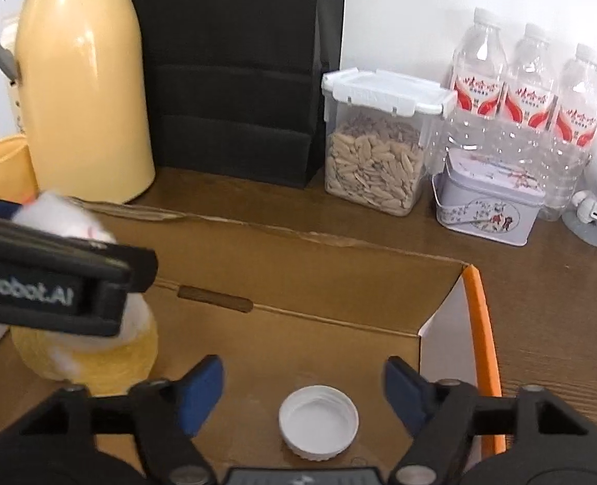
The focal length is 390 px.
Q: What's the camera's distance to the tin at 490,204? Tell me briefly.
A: The camera sees the tin at 490,204 at a depth of 0.344 m.
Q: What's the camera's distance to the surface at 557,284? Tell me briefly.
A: The camera sees the surface at 557,284 at a depth of 0.311 m.
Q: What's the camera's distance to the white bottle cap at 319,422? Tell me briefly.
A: The camera sees the white bottle cap at 319,422 at a depth of 0.178 m.
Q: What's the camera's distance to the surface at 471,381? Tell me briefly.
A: The camera sees the surface at 471,381 at a depth of 0.161 m.
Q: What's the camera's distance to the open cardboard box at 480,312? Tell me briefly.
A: The camera sees the open cardboard box at 480,312 at a depth of 0.176 m.
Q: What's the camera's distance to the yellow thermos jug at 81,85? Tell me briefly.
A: The camera sees the yellow thermos jug at 81,85 at a depth of 0.290 m.
